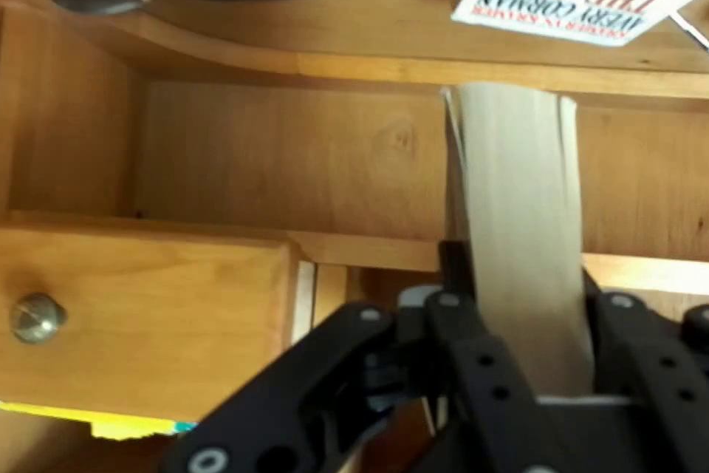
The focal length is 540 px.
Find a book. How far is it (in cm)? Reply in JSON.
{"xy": [515, 212], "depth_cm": 14.7}
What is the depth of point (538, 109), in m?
0.16
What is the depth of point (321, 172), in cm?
47.0
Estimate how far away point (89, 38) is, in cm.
38.7
